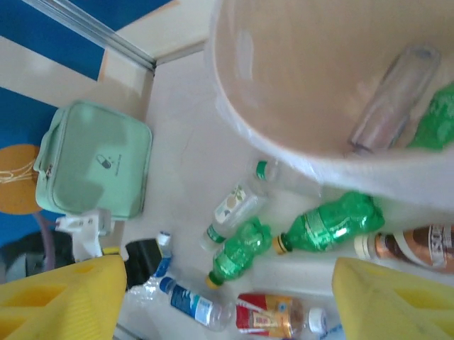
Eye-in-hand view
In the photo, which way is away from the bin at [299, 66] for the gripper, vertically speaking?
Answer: down
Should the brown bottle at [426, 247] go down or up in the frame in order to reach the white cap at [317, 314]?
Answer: down
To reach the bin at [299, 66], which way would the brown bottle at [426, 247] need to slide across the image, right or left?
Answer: left
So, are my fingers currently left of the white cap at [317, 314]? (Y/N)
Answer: Y
